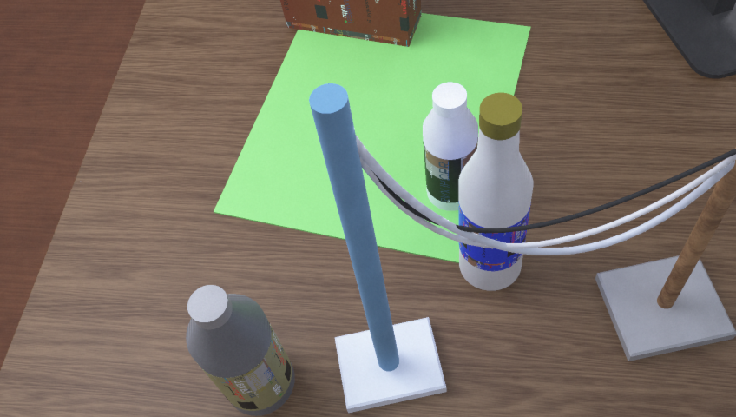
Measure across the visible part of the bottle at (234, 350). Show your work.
True size ≈ 6.2 cm
Opposite edges: (201, 369), (273, 329)
Size in pixels = √((273 - 201)² + (369 - 329)²) = 82 px
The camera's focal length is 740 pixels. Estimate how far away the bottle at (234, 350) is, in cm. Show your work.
Depth = focal length × true size / size in pixels = 740 × 6.2 / 82 = 56.0 cm
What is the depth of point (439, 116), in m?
0.649
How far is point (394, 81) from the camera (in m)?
0.853
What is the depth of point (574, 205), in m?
0.741
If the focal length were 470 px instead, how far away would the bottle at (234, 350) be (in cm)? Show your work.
Depth = focal length × true size / size in pixels = 470 × 6.2 / 82 = 35.5 cm
